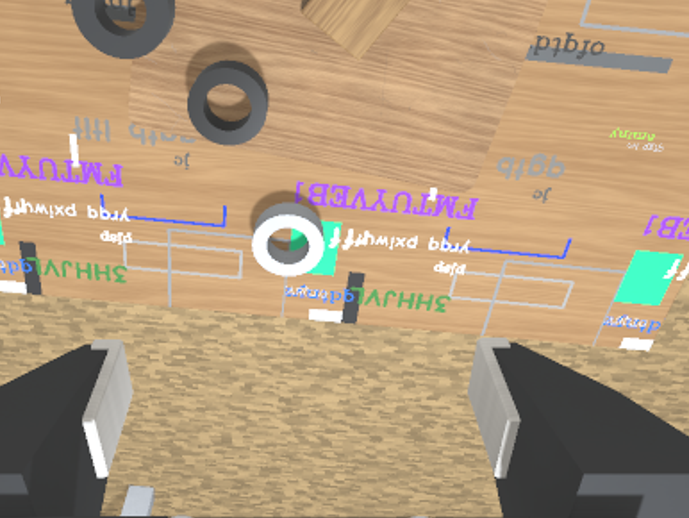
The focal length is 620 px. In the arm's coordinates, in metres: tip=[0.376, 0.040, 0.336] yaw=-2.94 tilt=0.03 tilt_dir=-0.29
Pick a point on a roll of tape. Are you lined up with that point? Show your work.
Roll of tape: pixel (216, 124)
Spot straight below the gripper: (308, 44)
Error right in the picture ≈ -0.062 m
Error up in the picture ≈ -0.049 m
Picture right, in the arm's axes = (cos(yaw), sin(yaw)) = (cos(-2.94), sin(-2.94)) = (-0.980, -0.200)
Picture up, in the arm's axes = (-sin(yaw), cos(yaw)) = (0.200, -0.980)
Move = error right × picture right + error up × picture up = -0.062 × (-0.980, -0.200) + (-0.049) × (0.200, -0.980) = (0.051, 0.060) m
New position = tip + move = (0.376, 0.040) + (0.051, 0.060) = (0.427, 0.100) m
Length of the move = √(0.051² + 0.060²) = 0.079 m
Lined up (within 0.02 m)? 0.079 ≥ 0.02, so no
